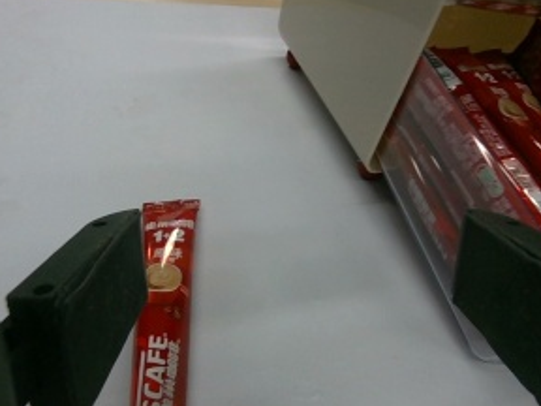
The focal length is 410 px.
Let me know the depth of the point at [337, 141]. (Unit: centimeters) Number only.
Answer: 25.6
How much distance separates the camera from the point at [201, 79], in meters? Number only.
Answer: 0.280
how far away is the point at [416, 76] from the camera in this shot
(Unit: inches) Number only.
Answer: 6.9
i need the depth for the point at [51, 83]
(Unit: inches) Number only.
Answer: 9.8
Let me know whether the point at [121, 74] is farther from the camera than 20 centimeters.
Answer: Yes
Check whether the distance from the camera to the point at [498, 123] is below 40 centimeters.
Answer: Yes
